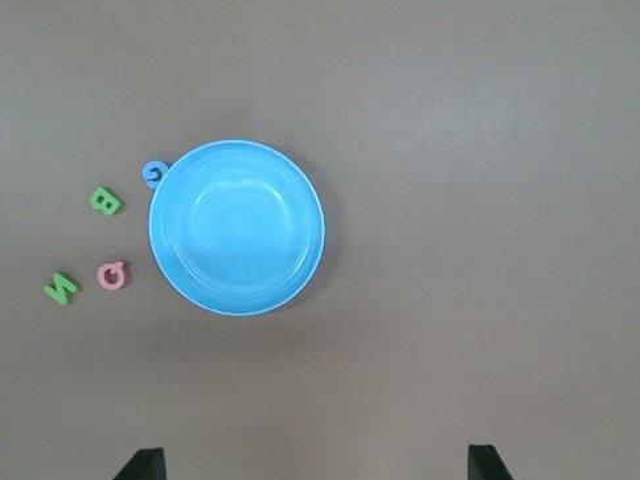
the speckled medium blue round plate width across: 20 cm
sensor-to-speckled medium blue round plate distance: 59 cm
